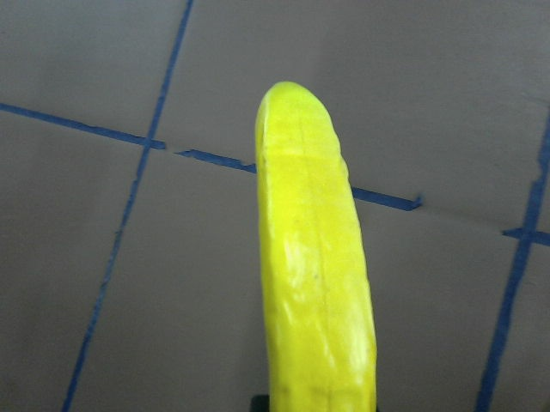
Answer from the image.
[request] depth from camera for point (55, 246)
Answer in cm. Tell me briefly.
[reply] Point (55, 246) has a depth from the camera of 49.5 centimetres.
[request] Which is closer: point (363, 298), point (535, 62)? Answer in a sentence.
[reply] Between point (535, 62) and point (363, 298), the nearer to the camera turns out to be point (363, 298).
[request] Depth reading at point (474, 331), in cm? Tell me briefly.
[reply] The depth of point (474, 331) is 32.5 centimetres.
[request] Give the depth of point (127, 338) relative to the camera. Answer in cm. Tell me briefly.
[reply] The camera's distance to point (127, 338) comes out to 43.9 centimetres.
